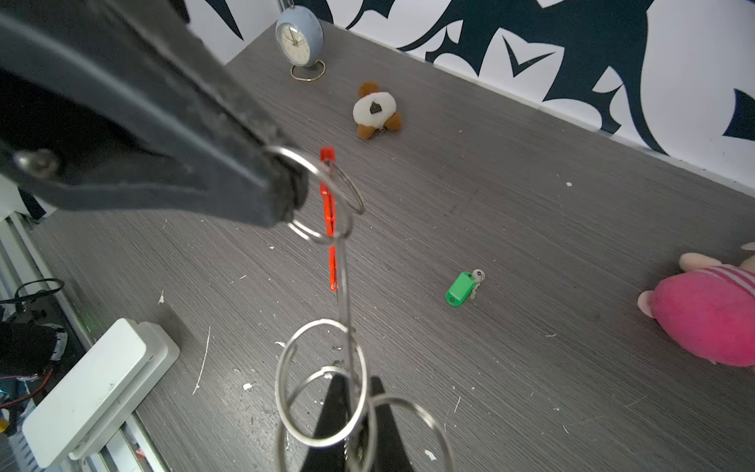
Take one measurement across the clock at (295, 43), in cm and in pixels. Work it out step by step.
Physical size ≈ 9.2 cm
Opposite edges: (278, 45), (323, 41)
Apparent size = √((323 − 278)² + (45 − 41)²) = 45 px
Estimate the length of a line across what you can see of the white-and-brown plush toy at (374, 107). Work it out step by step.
Physical size ≈ 7.5 cm
Opposite edges: (353, 114), (395, 102)
Apparent size = √((395 − 353)² + (114 − 102)²) = 44 px
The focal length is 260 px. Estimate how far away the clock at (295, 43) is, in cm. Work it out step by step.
Depth = focal length × physical size / apparent size = 260 × 9.2 / 45 = 53.2 cm
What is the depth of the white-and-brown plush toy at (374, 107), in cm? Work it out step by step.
Depth = focal length × physical size / apparent size = 260 × 7.5 / 44 = 44.3 cm
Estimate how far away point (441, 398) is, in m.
0.305
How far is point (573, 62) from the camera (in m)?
0.406
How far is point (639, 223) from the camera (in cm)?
35.5
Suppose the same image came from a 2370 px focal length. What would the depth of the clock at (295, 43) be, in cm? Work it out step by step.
Depth = focal length × physical size / apparent size = 2370 × 9.2 / 45 = 484.5 cm
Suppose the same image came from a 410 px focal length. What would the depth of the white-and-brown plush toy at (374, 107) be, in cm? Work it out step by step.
Depth = focal length × physical size / apparent size = 410 × 7.5 / 44 = 69.9 cm
